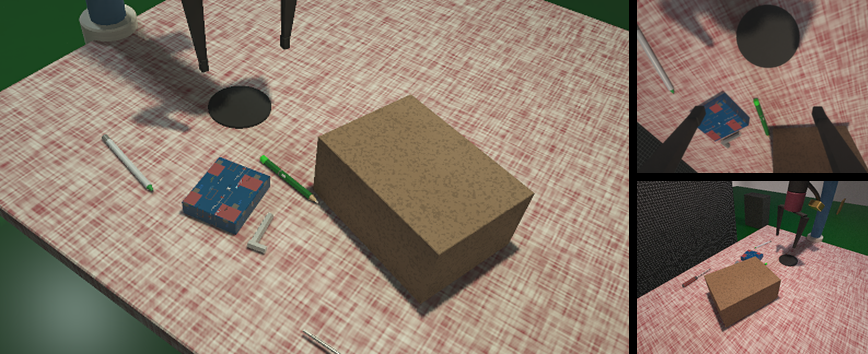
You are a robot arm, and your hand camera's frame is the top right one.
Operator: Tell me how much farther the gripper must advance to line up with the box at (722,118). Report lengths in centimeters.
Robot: about 9.7 cm
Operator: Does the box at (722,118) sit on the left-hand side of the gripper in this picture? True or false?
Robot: true
